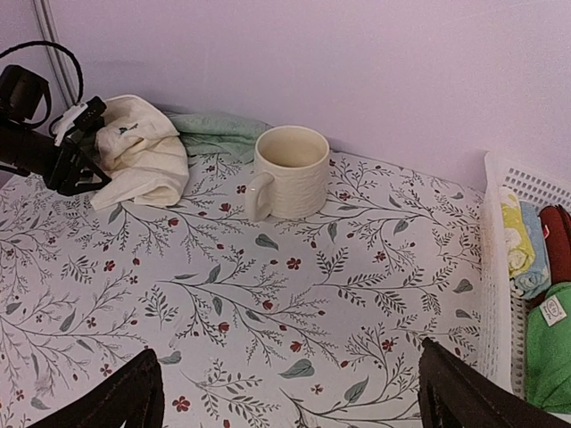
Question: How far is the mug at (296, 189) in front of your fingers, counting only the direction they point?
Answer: 0.270 m

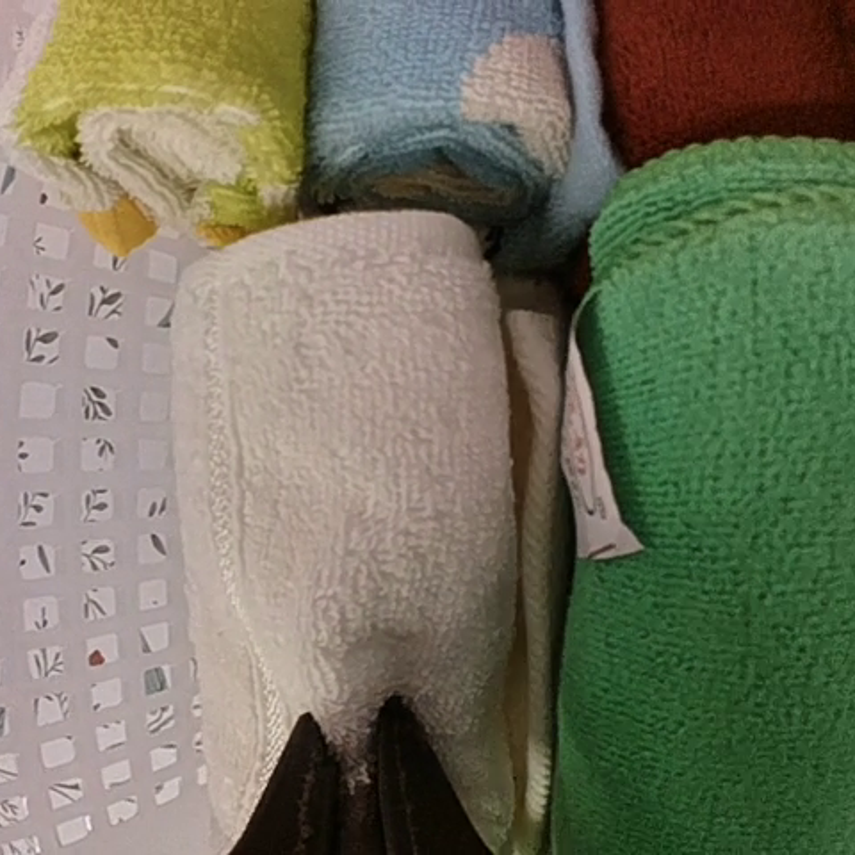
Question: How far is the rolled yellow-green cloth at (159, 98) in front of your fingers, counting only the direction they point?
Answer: 0.023 m

